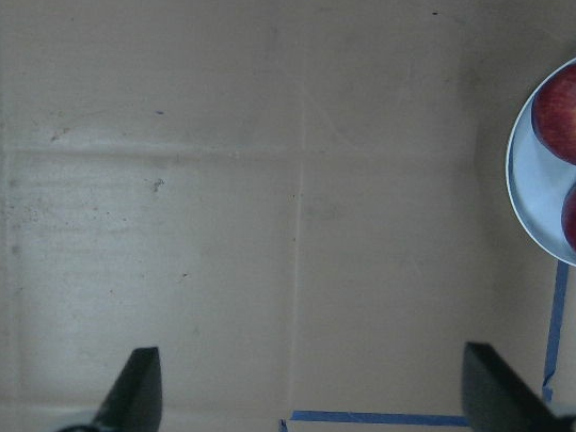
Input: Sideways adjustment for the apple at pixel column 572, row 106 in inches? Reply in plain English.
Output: Should be 7.8 inches right.
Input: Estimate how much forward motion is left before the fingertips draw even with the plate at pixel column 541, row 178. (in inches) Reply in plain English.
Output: Close to 10.2 inches.
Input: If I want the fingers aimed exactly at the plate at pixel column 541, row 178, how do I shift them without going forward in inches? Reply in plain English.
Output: Go 8.3 inches right and 1.3 inches up.
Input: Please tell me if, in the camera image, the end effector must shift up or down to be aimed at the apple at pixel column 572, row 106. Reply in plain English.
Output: Needs to go up.
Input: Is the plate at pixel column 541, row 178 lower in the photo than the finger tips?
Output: No.
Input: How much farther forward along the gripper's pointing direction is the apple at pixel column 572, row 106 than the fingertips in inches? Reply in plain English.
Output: Estimated 7.8 inches.
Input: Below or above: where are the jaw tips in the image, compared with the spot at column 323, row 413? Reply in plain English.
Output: The jaw tips appear above the spot at column 323, row 413 in the image.
